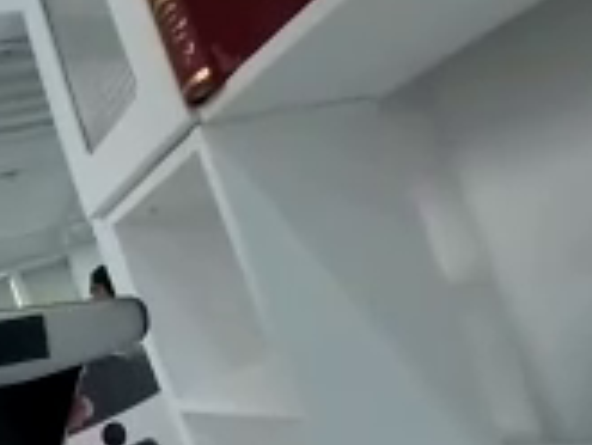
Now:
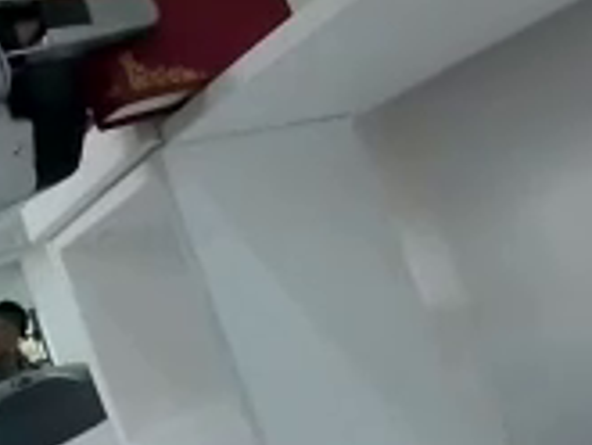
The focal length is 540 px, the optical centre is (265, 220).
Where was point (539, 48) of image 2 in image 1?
[544, 28]
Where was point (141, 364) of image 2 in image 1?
[192, 331]
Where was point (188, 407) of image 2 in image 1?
[238, 369]
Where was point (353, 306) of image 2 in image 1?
[378, 268]
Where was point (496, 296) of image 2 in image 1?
[515, 261]
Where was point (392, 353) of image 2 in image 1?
[416, 312]
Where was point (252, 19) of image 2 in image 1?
[283, 11]
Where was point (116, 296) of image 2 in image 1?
[167, 268]
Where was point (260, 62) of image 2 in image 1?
[283, 47]
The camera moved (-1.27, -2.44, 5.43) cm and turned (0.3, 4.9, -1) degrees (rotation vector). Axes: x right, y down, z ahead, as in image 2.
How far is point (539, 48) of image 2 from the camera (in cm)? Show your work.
In image 1: (544, 28)
Lens distortion: too large to triangulate
Depth by eye ≈ 42.5 cm
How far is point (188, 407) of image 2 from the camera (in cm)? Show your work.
In image 1: (238, 369)
Lens distortion: too large to triangulate
Depth by eye ≈ 62.1 cm
